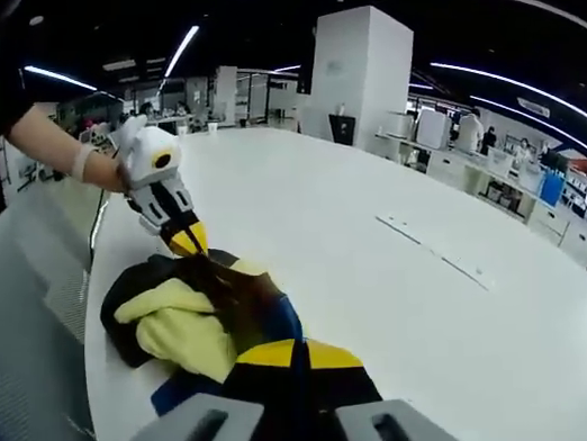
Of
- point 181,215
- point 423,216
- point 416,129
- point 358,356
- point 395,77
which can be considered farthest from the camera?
point 395,77

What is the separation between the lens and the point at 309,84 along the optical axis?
3.204 metres

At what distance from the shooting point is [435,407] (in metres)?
0.149

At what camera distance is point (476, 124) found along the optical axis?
2.987 m

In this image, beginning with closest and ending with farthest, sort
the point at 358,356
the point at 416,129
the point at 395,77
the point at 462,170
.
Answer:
the point at 358,356
the point at 462,170
the point at 416,129
the point at 395,77

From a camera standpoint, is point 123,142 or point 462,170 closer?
point 123,142

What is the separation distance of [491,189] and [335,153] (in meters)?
4.203

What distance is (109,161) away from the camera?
27.0cm

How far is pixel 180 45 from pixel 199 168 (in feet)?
16.809

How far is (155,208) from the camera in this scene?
0.898ft

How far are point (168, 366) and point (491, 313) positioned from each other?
45.2cm

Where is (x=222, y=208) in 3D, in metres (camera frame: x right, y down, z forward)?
(-0.157, -0.027, 0.507)

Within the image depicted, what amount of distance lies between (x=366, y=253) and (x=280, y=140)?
1157 millimetres

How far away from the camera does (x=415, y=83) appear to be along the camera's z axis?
4.879 metres

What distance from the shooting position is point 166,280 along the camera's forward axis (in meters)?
0.226

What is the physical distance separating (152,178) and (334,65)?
3.320 meters

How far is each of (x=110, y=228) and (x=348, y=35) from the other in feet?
11.132

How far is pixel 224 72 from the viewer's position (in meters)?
4.812

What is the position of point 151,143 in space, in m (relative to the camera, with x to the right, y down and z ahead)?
(-0.171, -0.095, 0.239)

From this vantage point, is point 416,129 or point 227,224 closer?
point 227,224

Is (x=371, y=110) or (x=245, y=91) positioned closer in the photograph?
(x=371, y=110)

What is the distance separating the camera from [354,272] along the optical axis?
345 millimetres

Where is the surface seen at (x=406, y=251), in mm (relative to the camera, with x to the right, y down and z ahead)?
(212, 57, 406)
